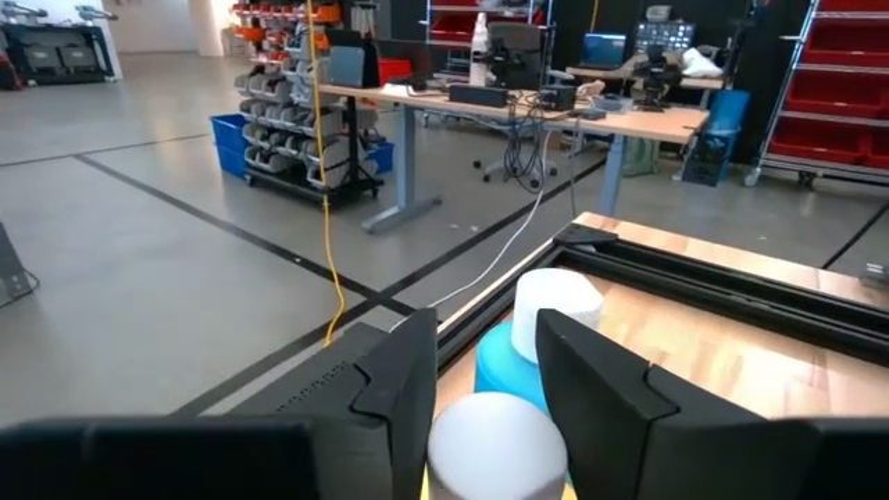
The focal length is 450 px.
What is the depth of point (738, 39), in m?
3.423
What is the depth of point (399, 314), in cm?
189.4
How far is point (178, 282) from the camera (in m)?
2.046
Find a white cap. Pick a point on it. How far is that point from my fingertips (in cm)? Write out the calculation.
Where the fingertips would meet: pixel (489, 332), depth ≈ 11.0 cm
White cap: pixel (497, 452), depth ≈ 8.3 cm
Ahead = object depth - fingertip depth = 8.3 - 11.0 = -2.7 cm
Right of the fingertips ≈ -0.1 cm
Down from the fingertips ≈ 1.8 cm
Total distance = √(ahead² + right² + down²) = √((-2.7)² + (-0.1)² + 1.8²) = 3.2 cm
